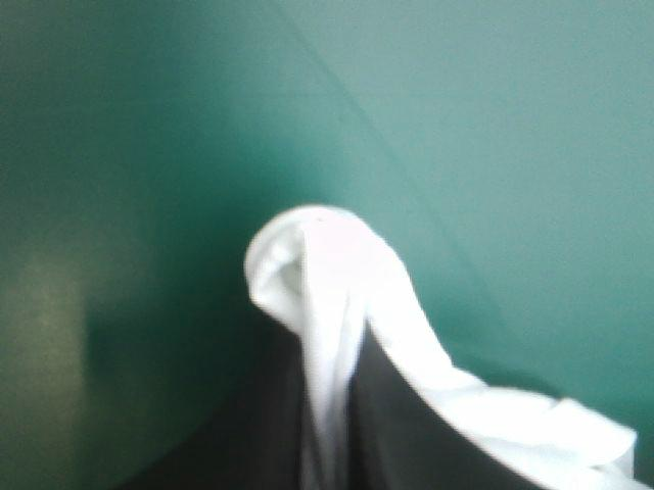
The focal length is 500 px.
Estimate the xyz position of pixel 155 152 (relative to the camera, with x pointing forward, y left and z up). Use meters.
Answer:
(0.120, 0.040, 0.016)

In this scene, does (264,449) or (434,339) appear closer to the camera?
(264,449)

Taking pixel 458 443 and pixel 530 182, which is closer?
pixel 458 443

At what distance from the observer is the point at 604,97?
128 millimetres

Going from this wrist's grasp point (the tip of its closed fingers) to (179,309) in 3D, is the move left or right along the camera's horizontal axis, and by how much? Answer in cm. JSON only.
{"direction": "left", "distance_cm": 3.7}

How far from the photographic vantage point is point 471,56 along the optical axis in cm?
12.4

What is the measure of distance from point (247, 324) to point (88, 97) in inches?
2.57

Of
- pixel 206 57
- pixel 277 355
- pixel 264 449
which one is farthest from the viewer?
pixel 206 57

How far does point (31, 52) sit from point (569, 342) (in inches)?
5.88

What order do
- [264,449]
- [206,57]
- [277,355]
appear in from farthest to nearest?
1. [206,57]
2. [277,355]
3. [264,449]

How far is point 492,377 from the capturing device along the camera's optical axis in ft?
0.430

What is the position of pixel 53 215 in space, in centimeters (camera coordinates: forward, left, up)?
(12.0, 6.3, 0.1)

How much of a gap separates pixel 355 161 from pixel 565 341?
73mm

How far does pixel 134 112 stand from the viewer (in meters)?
0.119

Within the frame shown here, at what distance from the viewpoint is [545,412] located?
13.1 cm

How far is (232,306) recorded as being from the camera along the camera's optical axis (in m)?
0.125

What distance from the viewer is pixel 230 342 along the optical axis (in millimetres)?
126

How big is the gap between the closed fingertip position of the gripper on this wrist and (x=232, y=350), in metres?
0.025

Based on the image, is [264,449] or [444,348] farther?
[444,348]

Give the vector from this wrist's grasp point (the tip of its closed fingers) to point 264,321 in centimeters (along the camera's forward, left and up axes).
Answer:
(0.4, 1.6, 0.7)

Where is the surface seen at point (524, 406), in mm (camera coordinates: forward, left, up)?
(130, -51, -48)

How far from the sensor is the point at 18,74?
0.382 ft

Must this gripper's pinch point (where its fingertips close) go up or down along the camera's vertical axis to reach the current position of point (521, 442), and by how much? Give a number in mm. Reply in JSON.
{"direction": "down", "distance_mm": 25}

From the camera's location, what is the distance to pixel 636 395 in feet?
0.447

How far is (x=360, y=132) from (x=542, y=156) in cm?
4.6

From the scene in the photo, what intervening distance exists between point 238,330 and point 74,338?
39 mm

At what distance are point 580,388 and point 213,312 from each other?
98 mm
